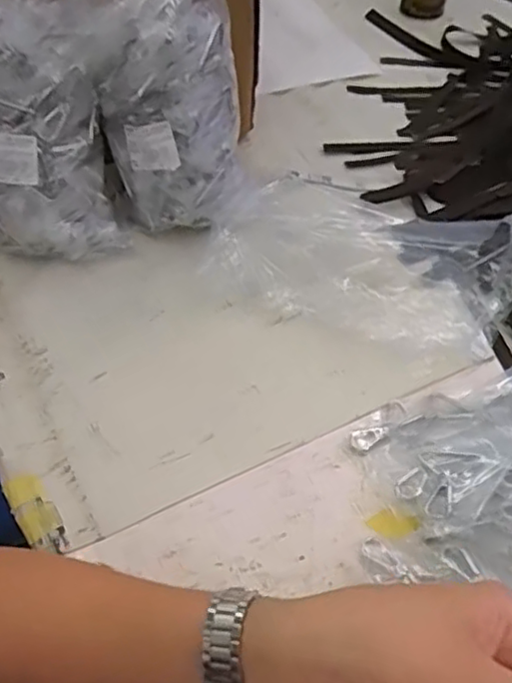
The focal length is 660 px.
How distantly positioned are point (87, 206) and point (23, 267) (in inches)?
3.36

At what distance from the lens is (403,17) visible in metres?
1.020

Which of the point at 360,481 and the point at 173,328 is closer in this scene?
the point at 360,481

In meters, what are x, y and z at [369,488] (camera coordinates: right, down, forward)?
(0.088, 0.114, 0.502)

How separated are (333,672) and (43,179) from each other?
476 mm

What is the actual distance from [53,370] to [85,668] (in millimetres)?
270

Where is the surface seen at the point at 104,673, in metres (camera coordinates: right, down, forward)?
(-0.089, 0.194, 0.366)

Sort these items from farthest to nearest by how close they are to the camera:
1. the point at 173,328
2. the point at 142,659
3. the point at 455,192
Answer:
1. the point at 455,192
2. the point at 173,328
3. the point at 142,659

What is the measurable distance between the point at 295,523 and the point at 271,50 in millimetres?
814

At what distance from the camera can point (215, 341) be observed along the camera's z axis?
60.2 cm

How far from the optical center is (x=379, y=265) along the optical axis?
654mm

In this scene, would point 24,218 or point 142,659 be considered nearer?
point 142,659

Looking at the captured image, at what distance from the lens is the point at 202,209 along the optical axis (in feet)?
2.153

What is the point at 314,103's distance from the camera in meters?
0.859

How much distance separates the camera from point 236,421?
54.6cm

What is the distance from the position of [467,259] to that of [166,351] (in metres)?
0.306

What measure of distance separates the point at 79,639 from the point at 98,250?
39.1 cm

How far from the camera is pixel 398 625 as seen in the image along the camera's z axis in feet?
0.991

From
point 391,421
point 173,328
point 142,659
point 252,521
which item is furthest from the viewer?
point 173,328

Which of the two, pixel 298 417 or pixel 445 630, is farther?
pixel 298 417

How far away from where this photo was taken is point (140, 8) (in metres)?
0.585

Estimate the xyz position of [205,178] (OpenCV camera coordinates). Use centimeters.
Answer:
(-4.8, -15.2, 64.4)

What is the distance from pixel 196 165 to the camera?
636 millimetres
